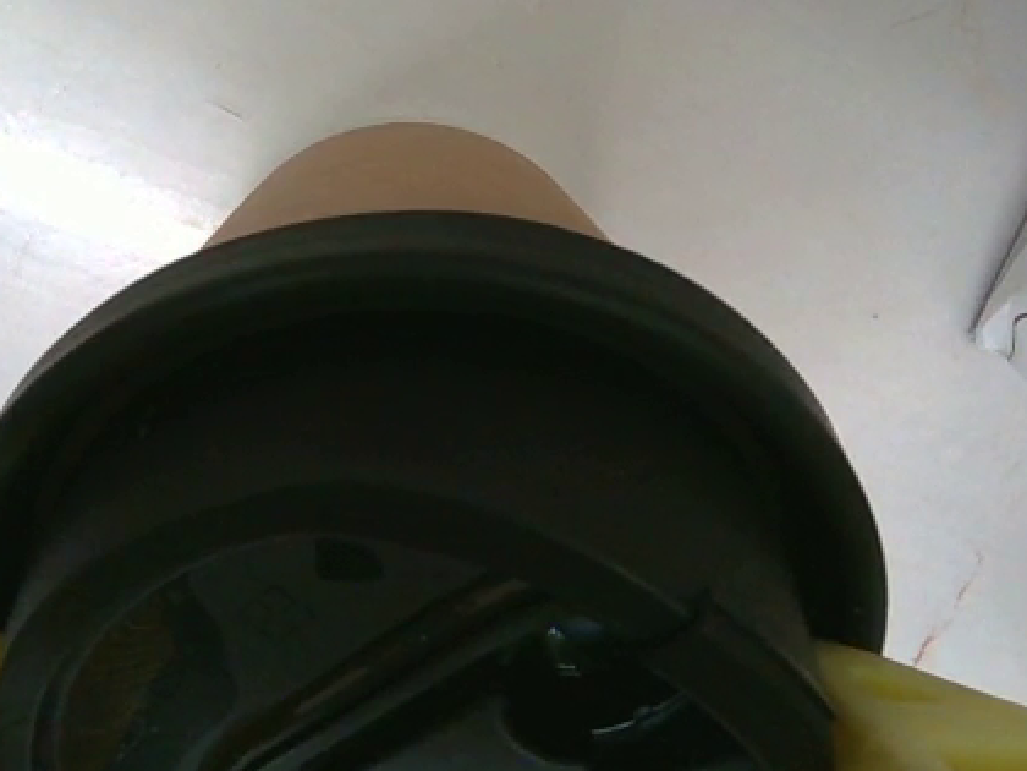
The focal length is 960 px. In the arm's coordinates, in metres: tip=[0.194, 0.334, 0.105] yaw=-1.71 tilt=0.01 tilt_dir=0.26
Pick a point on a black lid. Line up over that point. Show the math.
Black lid: pixel (412, 615)
Going straight down, the gripper lands at: (407, 691)
Error right in the picture: about 0.000 m
Error up in the picture: about 0.022 m
Picture right, in the arm's axes = (cos(yaw), sin(yaw)) = (cos(-1.71), sin(-1.71)) = (-0.139, -0.990)
Picture up, in the arm's axes = (-sin(yaw), cos(yaw)) = (0.990, -0.139)
Move = error right * picture right + error up * picture up = 0.000 * (-0.139, -0.990) + 0.022 * (0.990, -0.139) = (0.022, -0.003) m
Goal = tip + move = (0.194, 0.334) + (0.022, -0.003) = (0.216, 0.331) m
Distance to move = sqrt(0.022^2 + (-0.003)^2) = 0.022 m
Lined up before the move (within 0.02 m)? 0.022 >= 0.02, so no
